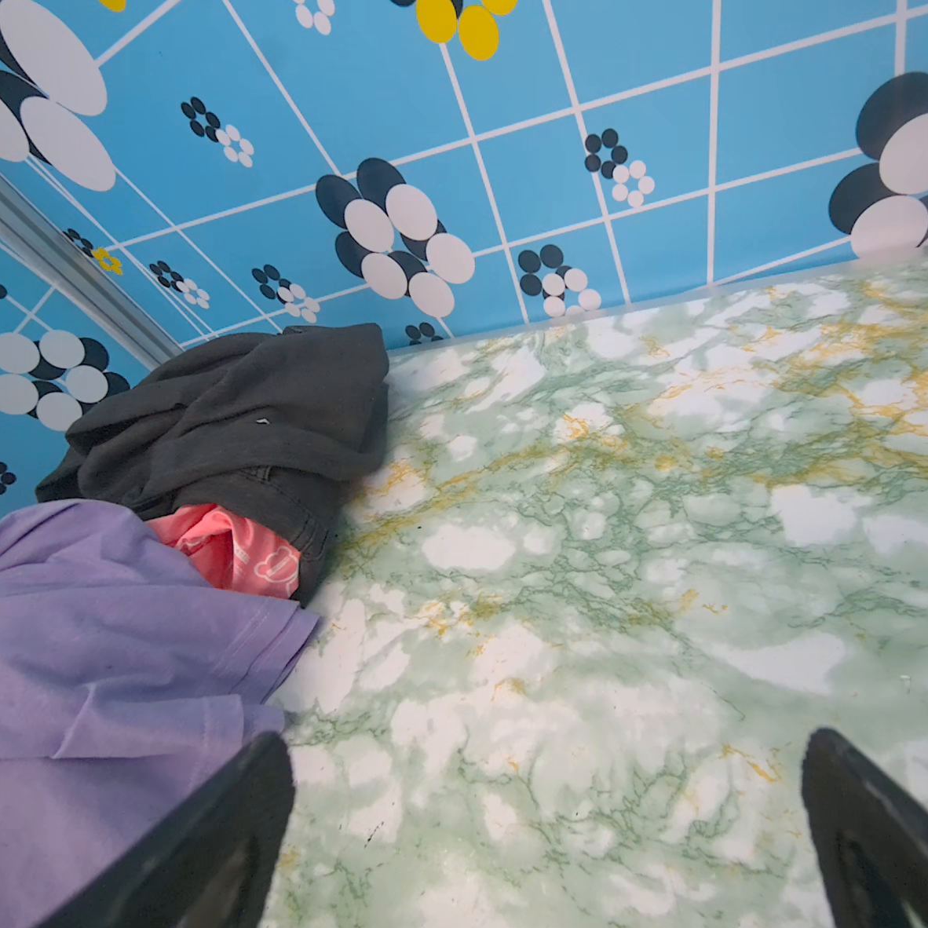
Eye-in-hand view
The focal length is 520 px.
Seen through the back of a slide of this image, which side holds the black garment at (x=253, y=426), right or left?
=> Right
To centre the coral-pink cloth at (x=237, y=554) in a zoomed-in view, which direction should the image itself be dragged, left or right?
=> Right
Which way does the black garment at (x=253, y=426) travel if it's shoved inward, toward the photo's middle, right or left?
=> Right
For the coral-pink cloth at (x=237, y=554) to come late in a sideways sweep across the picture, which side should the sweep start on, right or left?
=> Right
